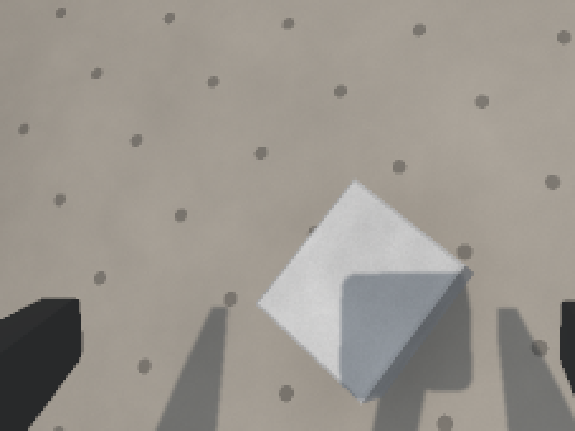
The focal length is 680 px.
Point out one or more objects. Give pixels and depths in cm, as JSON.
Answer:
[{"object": "block", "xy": [363, 292], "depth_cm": 23.7}]

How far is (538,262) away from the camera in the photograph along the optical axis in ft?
0.818

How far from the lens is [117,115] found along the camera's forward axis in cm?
32.5

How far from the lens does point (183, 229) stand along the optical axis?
30.3 centimetres

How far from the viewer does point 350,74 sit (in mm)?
289
